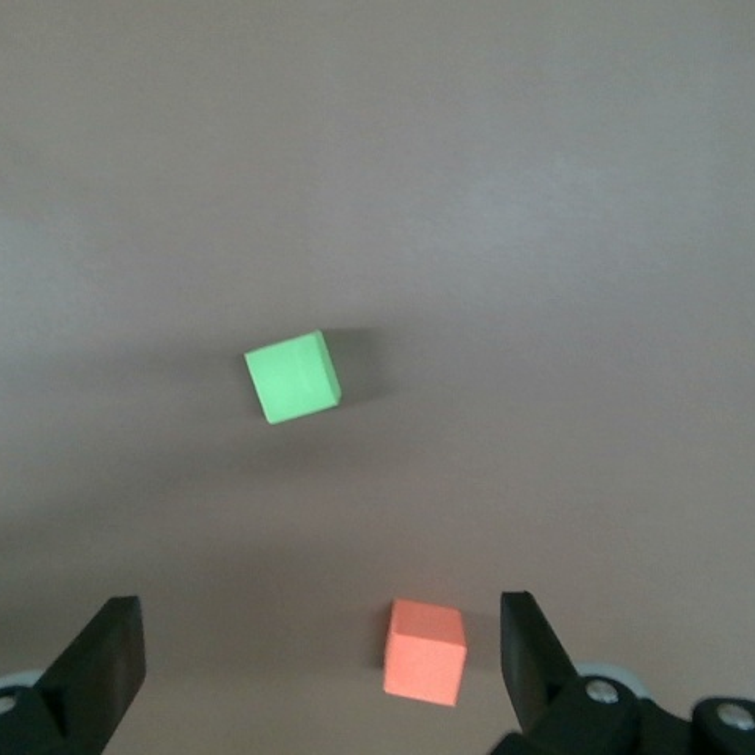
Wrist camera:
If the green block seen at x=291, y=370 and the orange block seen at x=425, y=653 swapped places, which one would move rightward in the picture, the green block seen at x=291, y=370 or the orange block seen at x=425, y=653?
the green block
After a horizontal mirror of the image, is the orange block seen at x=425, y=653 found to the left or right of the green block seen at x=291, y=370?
left
